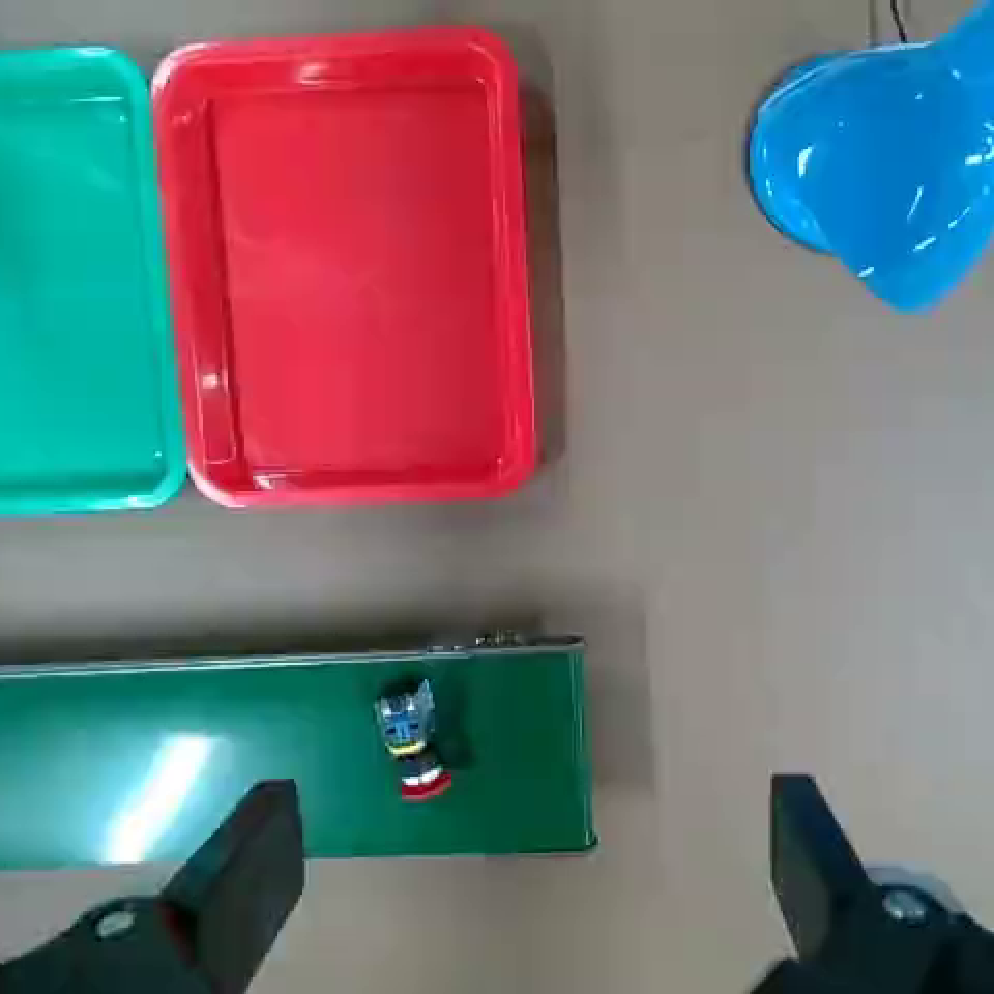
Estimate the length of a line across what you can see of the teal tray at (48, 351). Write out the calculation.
Physical size ≈ 33.3 cm
Edge pixels: (36, 50), (53, 511)
Apparent size = sqrt((53 - 36)^2 + (511 - 50)^2) = 461 px
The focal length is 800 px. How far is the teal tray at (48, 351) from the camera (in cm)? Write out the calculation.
Depth = focal length * physical size / apparent size = 800 * 33.3 / 461 = 57.8 cm
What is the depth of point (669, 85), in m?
0.582
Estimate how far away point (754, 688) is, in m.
0.636
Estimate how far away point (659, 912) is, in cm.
66.2
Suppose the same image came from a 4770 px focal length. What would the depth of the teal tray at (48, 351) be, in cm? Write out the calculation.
Depth = focal length * physical size / apparent size = 4770 * 33.3 / 461 = 344.6 cm
